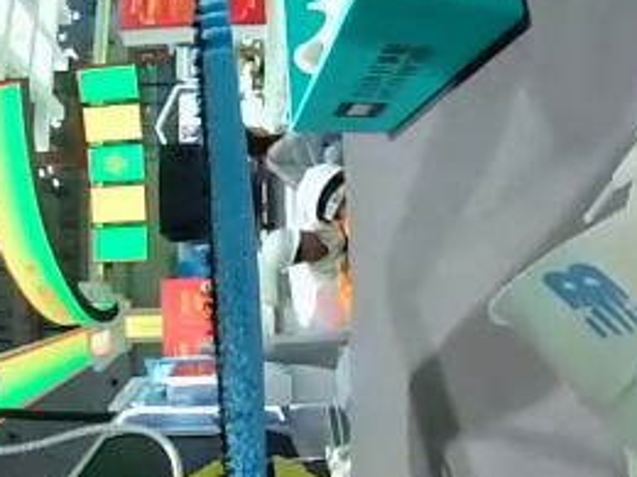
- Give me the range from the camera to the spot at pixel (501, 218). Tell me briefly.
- About 42.8 centimetres from the camera.
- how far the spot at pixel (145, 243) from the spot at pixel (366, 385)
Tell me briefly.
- I'd say 669.9 centimetres.
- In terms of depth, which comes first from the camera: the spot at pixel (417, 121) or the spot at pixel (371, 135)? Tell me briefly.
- The spot at pixel (417, 121) is closer.
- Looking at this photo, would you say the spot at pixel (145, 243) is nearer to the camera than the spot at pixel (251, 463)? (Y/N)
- N
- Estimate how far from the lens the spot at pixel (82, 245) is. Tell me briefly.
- About 721.0 centimetres.
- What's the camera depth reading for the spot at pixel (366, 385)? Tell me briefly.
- Looks like 85.5 centimetres.
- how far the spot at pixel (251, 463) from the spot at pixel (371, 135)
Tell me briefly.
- I'd say 75.3 centimetres.
